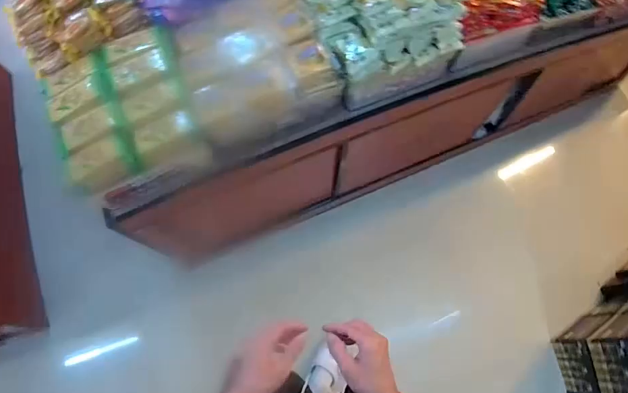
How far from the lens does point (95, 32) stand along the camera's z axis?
701mm

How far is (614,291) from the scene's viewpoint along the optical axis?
4.522ft

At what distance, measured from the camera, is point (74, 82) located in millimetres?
679

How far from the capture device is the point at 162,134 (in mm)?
743

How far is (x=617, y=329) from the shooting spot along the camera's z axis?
1038 millimetres

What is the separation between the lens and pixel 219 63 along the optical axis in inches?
28.80

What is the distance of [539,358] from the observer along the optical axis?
1.38 m

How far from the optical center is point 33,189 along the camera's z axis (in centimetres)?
172.7
